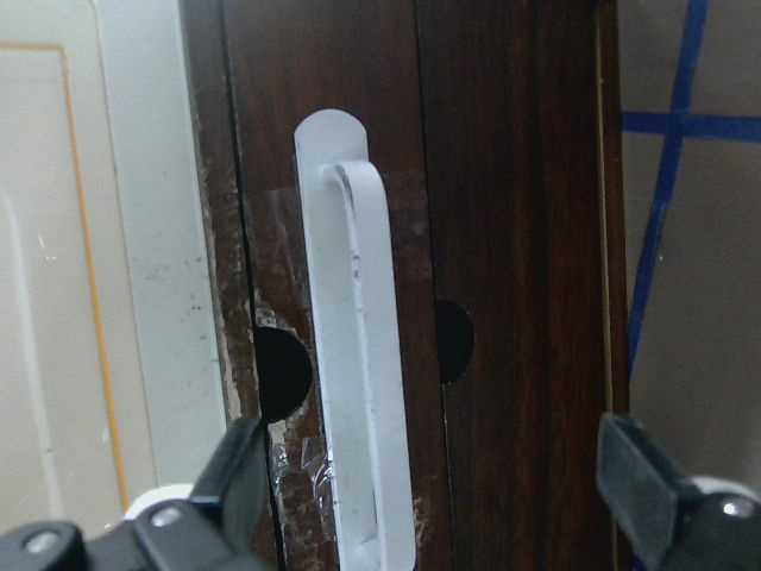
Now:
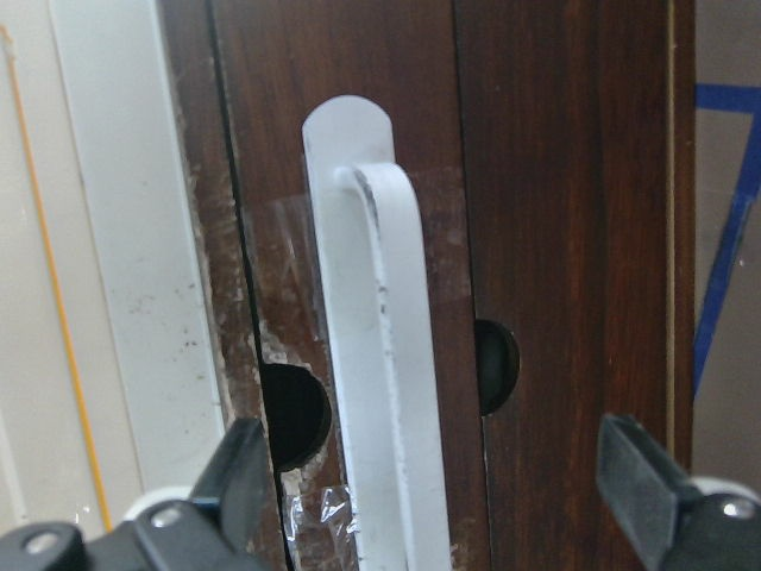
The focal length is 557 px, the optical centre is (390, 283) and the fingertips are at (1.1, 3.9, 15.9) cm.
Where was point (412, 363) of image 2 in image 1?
[380, 329]
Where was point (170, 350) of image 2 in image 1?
[179, 312]
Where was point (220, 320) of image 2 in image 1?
[222, 287]
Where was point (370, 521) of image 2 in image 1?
[344, 469]
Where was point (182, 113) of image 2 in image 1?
[199, 118]
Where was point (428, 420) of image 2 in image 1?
[395, 383]
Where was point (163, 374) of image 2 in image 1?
[172, 332]
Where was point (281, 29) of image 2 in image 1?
[279, 55]
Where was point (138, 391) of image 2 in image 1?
[150, 346]
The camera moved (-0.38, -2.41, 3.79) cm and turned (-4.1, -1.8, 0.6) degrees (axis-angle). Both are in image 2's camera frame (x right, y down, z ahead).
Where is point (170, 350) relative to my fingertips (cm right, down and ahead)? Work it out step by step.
Same point in image 1: (179, 312)
Lens distortion: small
Corrected for the turn = (179, 312) rotated by (4.1, 1.8, -0.6) degrees = (199, 274)
Disparity in y = 274 − 350 = -76 px
Pixels from centre = 274 − 283 = -9 px
Depth = (focal length × move down − pixels from centre × move ahead) / disparity = (557 × (-2.41) − (-9) × 3.79) / (-76) = (-1342.37 − (-34.11)) / (-76) = -1308.26 / (-76) = 17.2 cm
Right of the camera = (x − centre x) × depth / focal length = (170 − 390) × 17.2 / 557 = -6.8 cm
Down from the camera = (y − centre y) × depth / focal length = (350 − 283) × 17.2 / 557 = 2.1 cm
Offset = (right, down, depth) − fingertips = (-6.8, 2.1, 17.2) − (1.1, 3.9, 15.9) = (-7.9, -1.8, 1.3) cm
Between the fingers? no
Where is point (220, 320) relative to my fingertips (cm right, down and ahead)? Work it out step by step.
Same point in image 1: (222, 287)
Lens distortion: small
Corrected for the turn = (222, 287) rotated by (4.1, 1.8, -0.6) degrees = (240, 249)
Disparity in y = 249 − 320 = -71 px
Pixels from centre = 249 − 283 = -34 px
Depth = (focal length × move down − pixels from centre × move ahead) / disparity = (557 × (-2.41) − (-34) × 3.79) / (-71) = (-1342.37 − (-128.86)) / (-71) = -1213.51 / (-71) = 17.1 cm
Right of the camera = (x − centre x) × depth / focal length = (220 − 390) × 17.1 / 557 = -5.2 cm
Down from the camera = (y − centre y) × depth / focal length = (320 − 283) × 17.1 / 557 = 1.1 cm
Offset = (right, down, depth) − fingertips = (-5.2, 1.1, 17.1) − (1.1, 3.9, 15.9) = (-6.3, -2.8, 1.2) cm
Between the fingers? no
